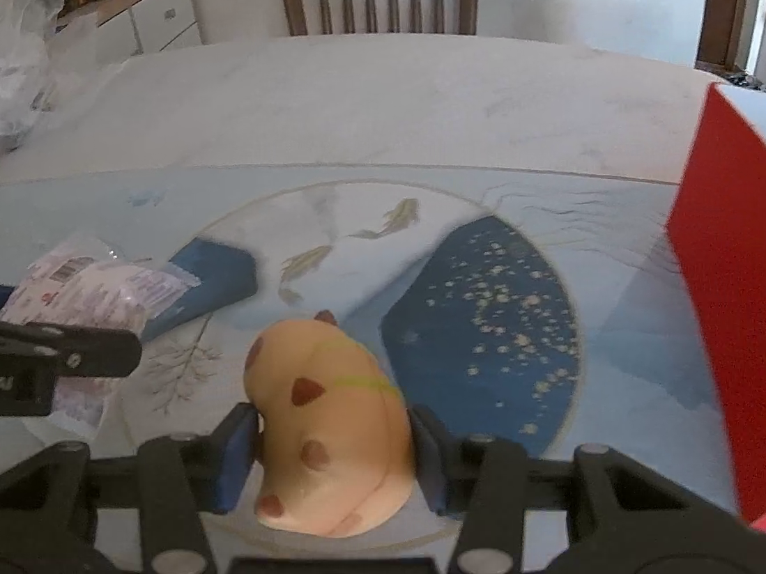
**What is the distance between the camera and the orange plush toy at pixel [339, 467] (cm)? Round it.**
11cm

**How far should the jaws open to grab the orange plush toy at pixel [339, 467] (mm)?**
36mm

